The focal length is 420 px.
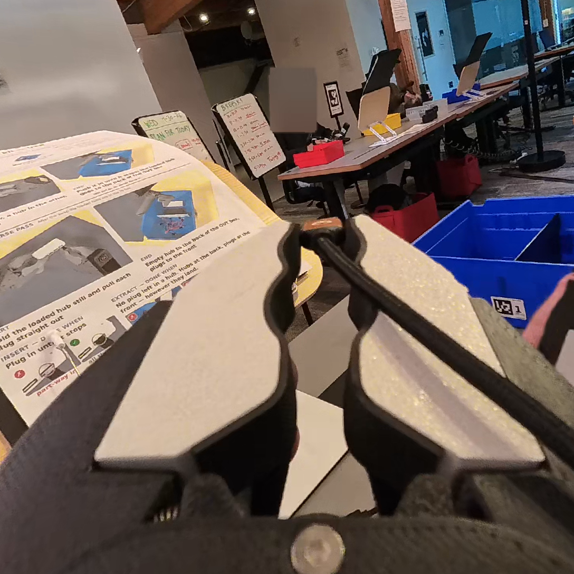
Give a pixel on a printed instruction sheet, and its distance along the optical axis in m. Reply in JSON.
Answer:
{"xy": [44, 245], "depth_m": 0.406}

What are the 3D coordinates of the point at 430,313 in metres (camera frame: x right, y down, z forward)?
(0.031, 0.005, 0.088)

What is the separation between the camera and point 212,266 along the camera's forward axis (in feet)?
0.346

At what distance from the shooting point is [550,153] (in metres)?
3.470

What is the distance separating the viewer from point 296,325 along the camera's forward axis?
2.472 metres

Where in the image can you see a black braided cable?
(445, 349)

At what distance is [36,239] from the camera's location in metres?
0.407

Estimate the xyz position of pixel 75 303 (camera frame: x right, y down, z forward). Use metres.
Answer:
(-0.178, 0.011, 0.382)

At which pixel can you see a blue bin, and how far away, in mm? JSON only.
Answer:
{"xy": [521, 278], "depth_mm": 473}

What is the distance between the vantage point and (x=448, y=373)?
2.97 inches

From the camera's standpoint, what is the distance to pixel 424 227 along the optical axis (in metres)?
2.955

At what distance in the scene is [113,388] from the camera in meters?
0.077

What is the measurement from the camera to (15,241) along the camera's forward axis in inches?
15.82
